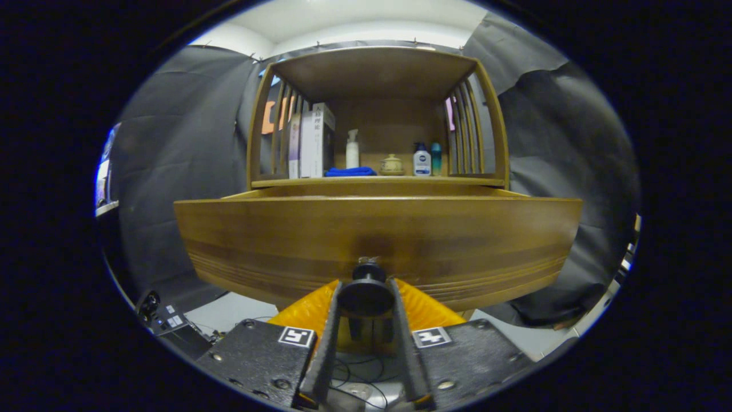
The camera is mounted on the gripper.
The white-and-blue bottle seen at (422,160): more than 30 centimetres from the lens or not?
Yep.
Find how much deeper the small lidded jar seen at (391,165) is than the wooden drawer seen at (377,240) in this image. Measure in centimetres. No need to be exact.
43 centimetres.
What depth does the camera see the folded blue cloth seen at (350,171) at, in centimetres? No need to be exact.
51 centimetres.
